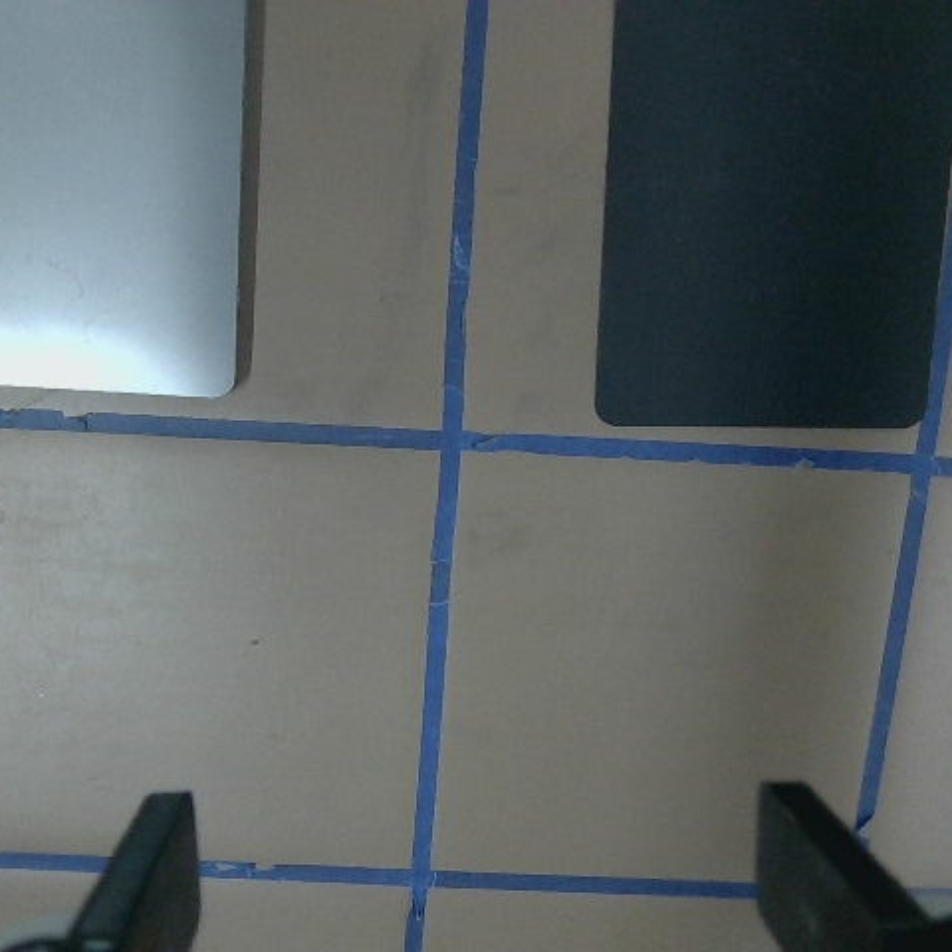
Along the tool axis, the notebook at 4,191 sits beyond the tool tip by 287 millimeters.
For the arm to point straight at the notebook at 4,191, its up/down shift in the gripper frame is 159 millimeters up.
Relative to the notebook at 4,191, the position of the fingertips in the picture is lower.
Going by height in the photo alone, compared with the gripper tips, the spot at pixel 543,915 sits lower.
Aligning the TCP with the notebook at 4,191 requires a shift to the left.
